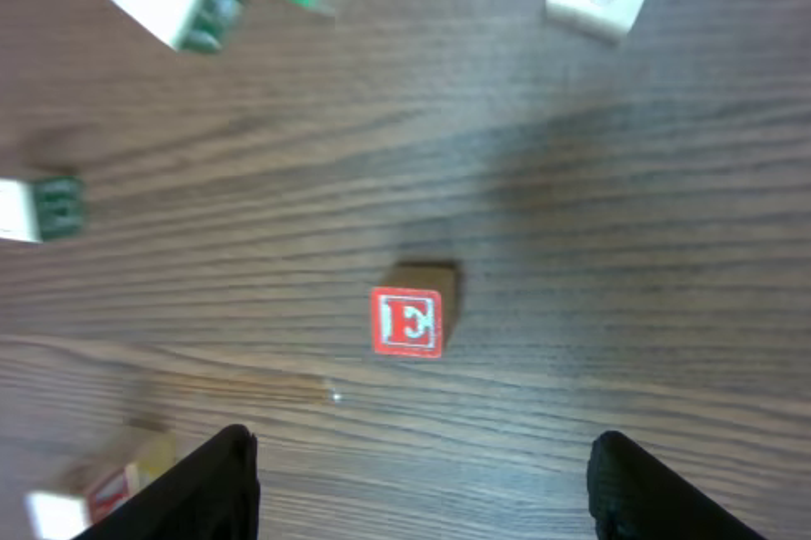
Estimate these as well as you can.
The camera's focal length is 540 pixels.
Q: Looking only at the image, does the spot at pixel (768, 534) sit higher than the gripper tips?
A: no
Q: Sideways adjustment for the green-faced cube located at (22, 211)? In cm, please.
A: 19.2 cm to the left
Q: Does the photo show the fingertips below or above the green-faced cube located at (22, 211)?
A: below
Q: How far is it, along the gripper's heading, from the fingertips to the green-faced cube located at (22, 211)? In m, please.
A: 0.159 m
